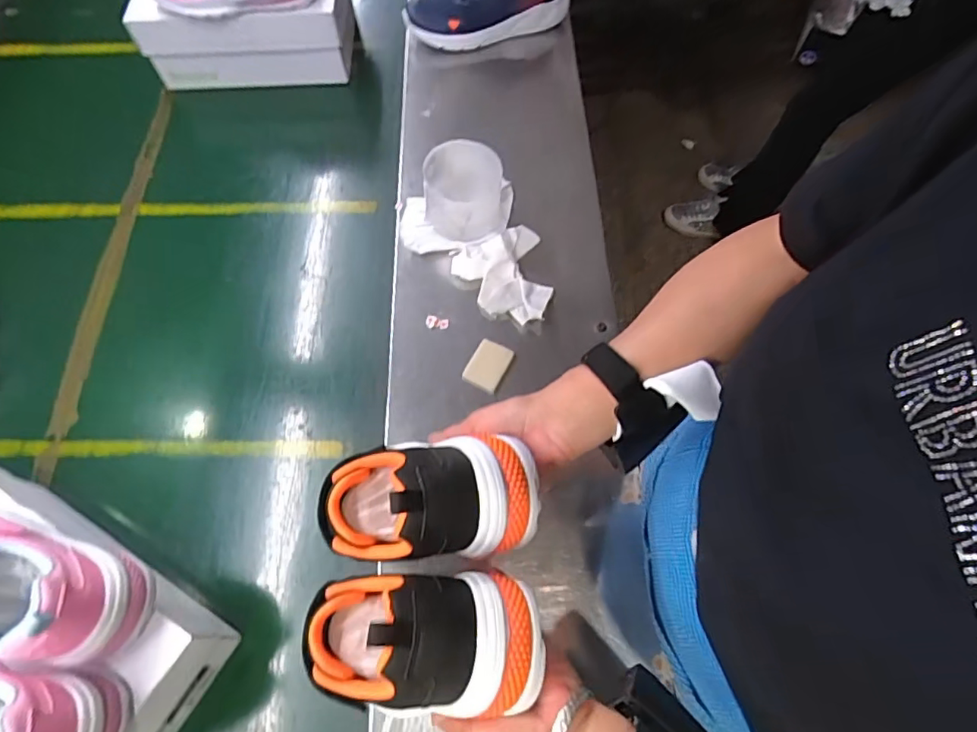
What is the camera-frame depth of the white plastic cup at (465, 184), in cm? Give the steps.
Edge pixels: (464, 138), (465, 242)
Real size parallel to the image plane ≈ 12.9 cm
Size in pixels = √((465 − 464)² + (242 − 138)²) = 104 px
Focal length ≈ 550 px
Distance from the camera = focal length × real size / size in pixels = 550 × 12.9 / 104 = 68.2 cm
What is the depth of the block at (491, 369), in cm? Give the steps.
Edge pixels: (499, 344), (476, 387)
Real size parallel to the image plane ≈ 5.6 cm
Size in pixels = √((499 − 476)² + (387 − 344)²) = 49 px
Distance from the camera = focal length × real size / size in pixels = 550 × 5.6 / 49 = 62.9 cm
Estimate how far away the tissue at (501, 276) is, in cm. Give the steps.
Edge pixels: (486, 239), (521, 327)
Real size parallel to the image plane ≈ 11.7 cm
Size in pixels = √((521 − 486)² + (327 − 239)²) = 95 px
Distance from the camera = focal length × real size / size in pixels = 550 × 11.7 / 95 = 67.7 cm
